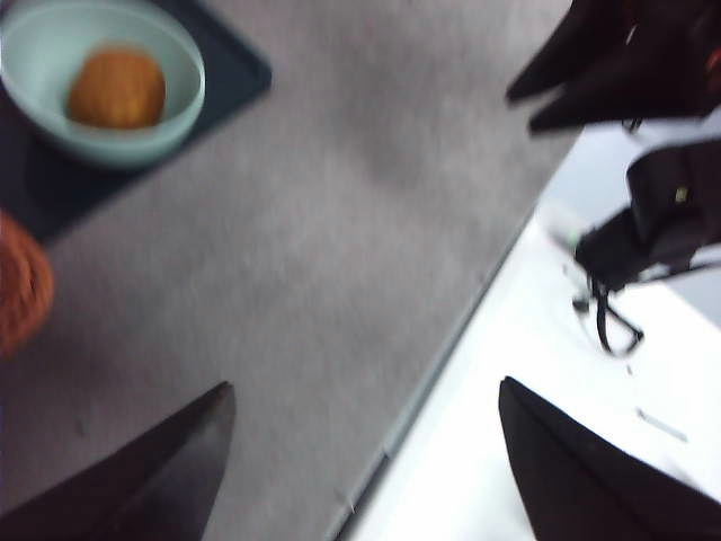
1. With respect to the gripper, is the yellowish fruit near (117, 89) located on the left or on the right?
left
2. Does the TCP fall short of the yellowish fruit near (117, 89) after 50 cm along its heading?
nope
